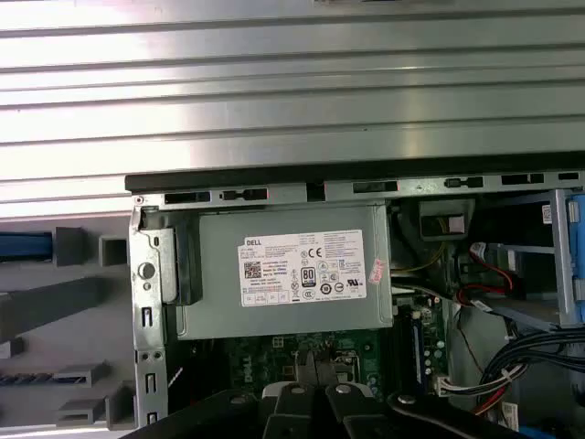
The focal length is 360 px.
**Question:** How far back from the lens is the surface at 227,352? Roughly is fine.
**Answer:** 36 cm

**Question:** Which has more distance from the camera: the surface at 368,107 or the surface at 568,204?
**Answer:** the surface at 368,107

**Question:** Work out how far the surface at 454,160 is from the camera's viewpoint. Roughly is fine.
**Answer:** 22 cm

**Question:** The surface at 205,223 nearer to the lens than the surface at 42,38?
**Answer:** yes

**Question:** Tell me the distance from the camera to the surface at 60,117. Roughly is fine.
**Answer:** 38 cm

